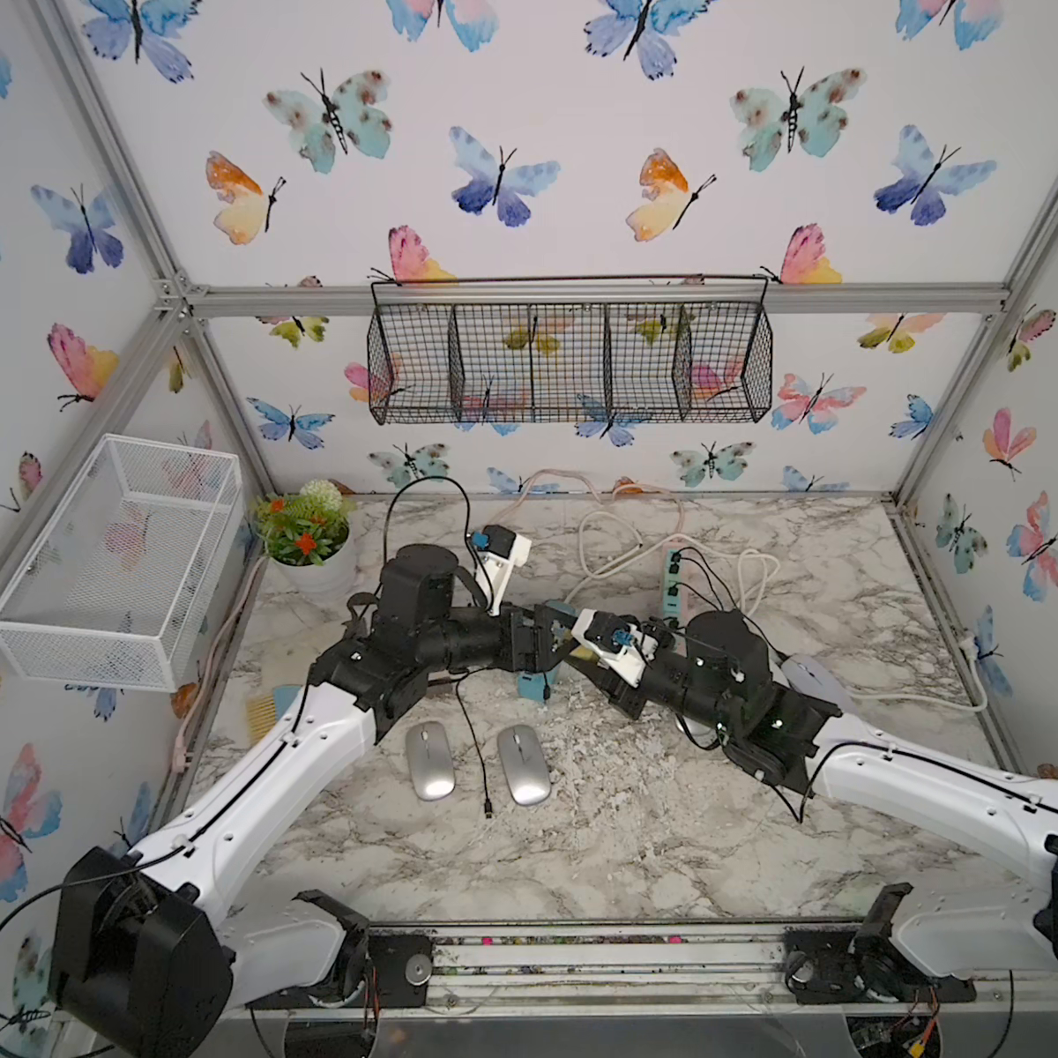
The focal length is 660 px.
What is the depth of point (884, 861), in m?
0.83
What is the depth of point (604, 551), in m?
1.16
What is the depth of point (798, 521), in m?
1.20
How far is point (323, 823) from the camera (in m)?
0.87
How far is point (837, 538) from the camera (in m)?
1.18
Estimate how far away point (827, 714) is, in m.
0.58
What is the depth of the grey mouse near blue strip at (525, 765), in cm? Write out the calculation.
Physical size ≈ 11.0 cm
Edge pixels: (515, 724), (535, 806)
Size in the image = √((535 − 515)² + (806 − 724)²) = 84 px
Depth = focal length × physical size ÷ size in the image = 660 × 11.0 ÷ 84 = 86.4 cm
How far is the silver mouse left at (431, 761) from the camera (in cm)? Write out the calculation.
Physical size ≈ 10.7 cm
Edge pixels: (425, 722), (437, 800)
Size in the image = √((437 − 425)² + (800 − 722)²) = 79 px
Depth = focal length × physical size ÷ size in the image = 660 × 10.7 ÷ 79 = 89.4 cm
